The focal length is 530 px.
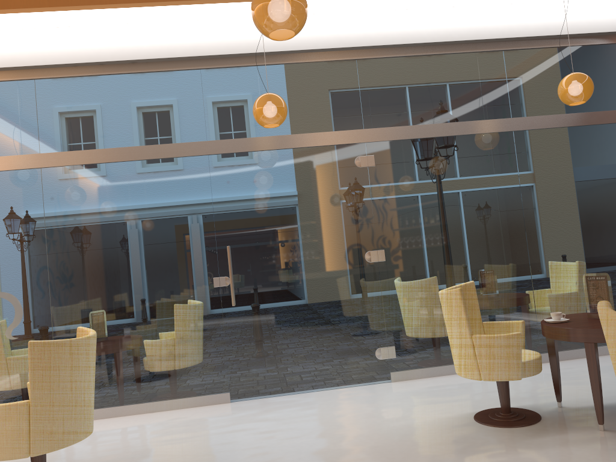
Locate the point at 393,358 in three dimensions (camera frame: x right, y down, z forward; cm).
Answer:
(88, 131, 549)

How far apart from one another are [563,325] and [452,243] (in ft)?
6.39

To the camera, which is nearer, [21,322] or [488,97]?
[21,322]

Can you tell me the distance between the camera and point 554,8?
5839mm

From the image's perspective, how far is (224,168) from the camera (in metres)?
5.45

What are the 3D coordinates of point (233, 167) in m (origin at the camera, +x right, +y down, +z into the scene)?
(-0.77, -0.65, 5.46)

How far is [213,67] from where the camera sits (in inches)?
217

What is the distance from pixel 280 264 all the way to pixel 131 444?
83.6 inches

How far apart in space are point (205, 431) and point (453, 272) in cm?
293

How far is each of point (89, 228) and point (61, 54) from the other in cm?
175

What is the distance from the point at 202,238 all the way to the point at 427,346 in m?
2.57

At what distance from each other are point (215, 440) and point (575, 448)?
2.55 meters

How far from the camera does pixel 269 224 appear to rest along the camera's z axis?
546 centimetres

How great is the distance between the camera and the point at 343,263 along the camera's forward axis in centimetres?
550

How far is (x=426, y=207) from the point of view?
563 cm

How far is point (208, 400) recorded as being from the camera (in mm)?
5267

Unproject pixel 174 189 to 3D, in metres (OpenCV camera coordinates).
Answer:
(-1.35, -0.42, 5.39)

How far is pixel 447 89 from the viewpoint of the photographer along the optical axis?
5745mm

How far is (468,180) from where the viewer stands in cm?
570

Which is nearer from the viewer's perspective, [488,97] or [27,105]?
[27,105]

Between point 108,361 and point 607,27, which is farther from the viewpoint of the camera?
point 607,27
